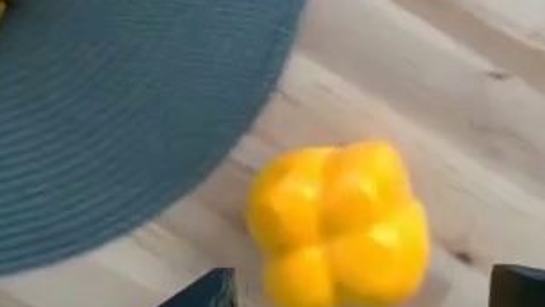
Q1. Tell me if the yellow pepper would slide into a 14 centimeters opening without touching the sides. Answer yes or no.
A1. Yes

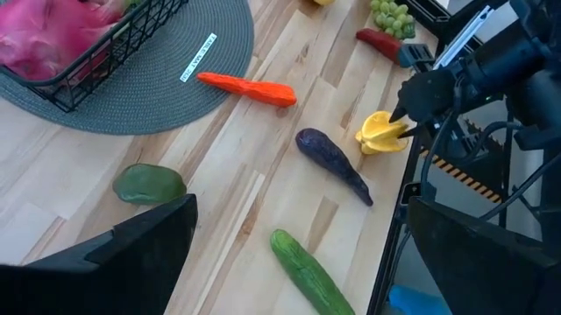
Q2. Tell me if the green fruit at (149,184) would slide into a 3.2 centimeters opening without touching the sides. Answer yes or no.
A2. No

